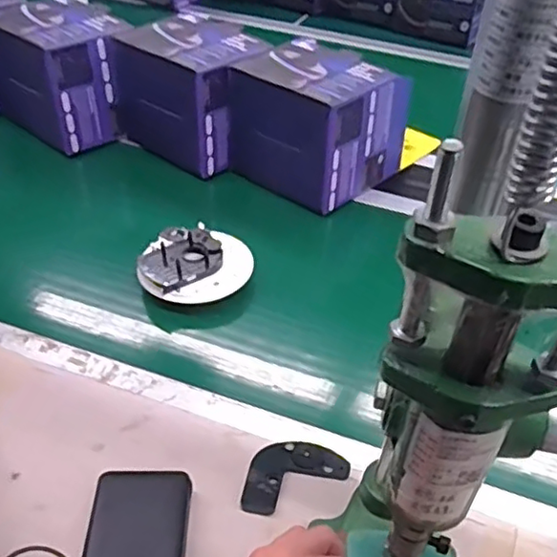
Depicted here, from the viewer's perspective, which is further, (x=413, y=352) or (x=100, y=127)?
(x=100, y=127)

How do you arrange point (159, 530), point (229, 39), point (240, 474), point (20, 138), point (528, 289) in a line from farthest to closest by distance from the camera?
1. point (20, 138)
2. point (229, 39)
3. point (240, 474)
4. point (159, 530)
5. point (528, 289)

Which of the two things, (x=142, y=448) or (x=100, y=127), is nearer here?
(x=142, y=448)

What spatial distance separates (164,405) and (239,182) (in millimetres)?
442

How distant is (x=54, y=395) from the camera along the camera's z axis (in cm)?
58.8

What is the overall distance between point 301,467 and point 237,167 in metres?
0.52

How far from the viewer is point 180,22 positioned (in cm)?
95.5

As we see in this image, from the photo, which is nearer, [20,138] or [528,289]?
[528,289]

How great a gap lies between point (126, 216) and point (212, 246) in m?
0.32

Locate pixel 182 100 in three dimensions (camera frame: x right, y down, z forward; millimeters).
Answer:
(-123, -223, 889)

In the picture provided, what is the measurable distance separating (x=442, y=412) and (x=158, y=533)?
0.968 feet

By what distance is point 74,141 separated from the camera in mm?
951

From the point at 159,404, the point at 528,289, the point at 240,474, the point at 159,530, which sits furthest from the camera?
the point at 159,404

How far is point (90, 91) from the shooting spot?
0.93 m

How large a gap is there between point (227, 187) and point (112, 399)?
17.12 inches

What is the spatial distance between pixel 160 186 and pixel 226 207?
105 millimetres

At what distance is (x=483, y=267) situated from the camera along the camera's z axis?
203mm

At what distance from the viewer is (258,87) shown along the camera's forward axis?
0.86 metres

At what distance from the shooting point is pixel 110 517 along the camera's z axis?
1.501 ft

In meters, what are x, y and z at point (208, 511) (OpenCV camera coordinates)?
(-0.057, 0.191, 0.492)

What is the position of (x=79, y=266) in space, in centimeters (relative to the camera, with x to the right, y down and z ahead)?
(-31.7, -1.2, 104.5)

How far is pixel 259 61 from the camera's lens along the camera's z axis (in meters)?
0.87

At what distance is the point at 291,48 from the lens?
0.91m
